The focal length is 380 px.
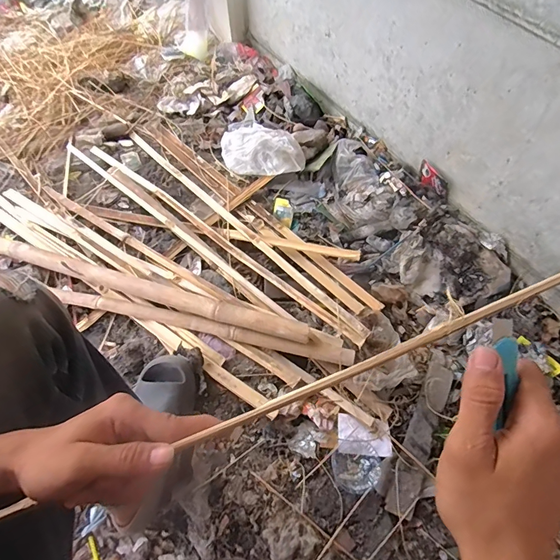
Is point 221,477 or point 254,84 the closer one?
point 221,477

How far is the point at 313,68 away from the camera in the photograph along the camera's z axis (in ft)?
3.61

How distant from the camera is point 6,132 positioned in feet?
3.64

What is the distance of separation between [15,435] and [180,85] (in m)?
1.21

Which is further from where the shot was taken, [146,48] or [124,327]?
[146,48]

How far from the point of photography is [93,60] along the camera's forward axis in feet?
3.95

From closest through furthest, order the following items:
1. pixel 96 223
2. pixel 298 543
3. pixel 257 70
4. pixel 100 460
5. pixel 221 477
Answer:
pixel 100 460
pixel 298 543
pixel 221 477
pixel 96 223
pixel 257 70

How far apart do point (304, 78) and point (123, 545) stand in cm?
123.8

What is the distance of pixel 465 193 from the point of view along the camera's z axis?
88.0 cm

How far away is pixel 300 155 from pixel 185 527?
2.909ft

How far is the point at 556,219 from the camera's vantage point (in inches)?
28.42

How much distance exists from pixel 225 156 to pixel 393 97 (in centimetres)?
46.0

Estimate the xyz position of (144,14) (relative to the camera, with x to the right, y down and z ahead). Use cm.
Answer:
(-49.5, -97.0, 140.1)

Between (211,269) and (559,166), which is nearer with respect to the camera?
(559,166)

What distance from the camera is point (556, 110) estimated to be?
63.7 centimetres

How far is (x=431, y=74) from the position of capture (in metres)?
0.79

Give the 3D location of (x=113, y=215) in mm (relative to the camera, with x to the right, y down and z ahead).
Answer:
(-436, -170, 1004)

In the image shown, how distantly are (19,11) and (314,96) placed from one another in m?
1.25

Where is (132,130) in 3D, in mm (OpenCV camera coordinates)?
(-436, -444, 1132)

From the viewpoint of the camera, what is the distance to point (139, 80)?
4.044 ft

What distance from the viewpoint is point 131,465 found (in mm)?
265

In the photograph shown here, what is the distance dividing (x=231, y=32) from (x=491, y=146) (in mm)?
949

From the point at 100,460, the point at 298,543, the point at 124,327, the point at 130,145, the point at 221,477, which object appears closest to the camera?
the point at 100,460
